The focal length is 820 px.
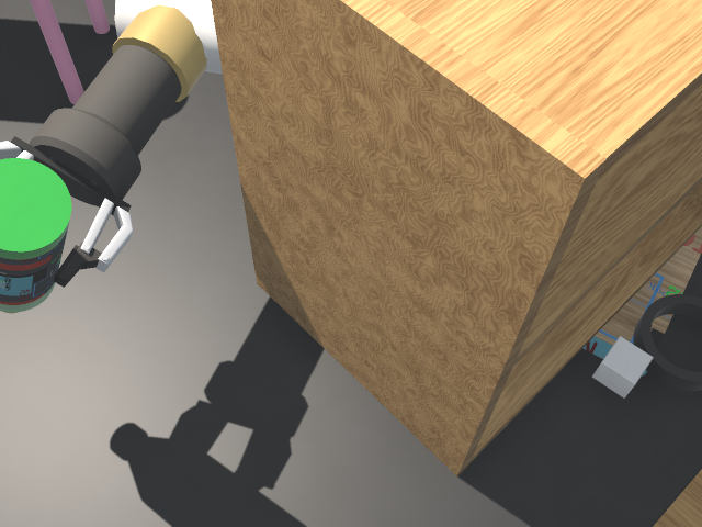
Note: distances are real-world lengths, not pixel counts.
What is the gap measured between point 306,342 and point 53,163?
32.8 cm

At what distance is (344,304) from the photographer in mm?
708

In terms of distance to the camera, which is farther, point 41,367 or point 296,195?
point 41,367

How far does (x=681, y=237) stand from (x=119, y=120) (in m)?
0.603

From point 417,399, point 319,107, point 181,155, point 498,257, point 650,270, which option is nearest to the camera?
point 498,257

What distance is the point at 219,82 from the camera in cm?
101.5

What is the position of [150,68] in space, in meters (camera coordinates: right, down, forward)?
(-0.155, -0.150, 0.634)

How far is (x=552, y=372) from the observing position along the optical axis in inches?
31.59

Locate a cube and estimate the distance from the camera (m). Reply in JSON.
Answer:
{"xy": [622, 367], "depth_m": 0.785}

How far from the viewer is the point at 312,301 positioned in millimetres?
768

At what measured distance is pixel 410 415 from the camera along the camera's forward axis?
757 millimetres

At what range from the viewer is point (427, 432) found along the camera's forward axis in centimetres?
75.0

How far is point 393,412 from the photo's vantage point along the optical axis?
789 mm

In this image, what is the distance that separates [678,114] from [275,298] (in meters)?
0.419

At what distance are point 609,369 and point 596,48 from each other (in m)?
0.444

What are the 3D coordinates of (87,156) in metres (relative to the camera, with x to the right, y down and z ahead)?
(-0.188, -0.076, 0.584)

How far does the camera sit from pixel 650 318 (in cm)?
82.7

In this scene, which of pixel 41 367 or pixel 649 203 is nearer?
pixel 649 203
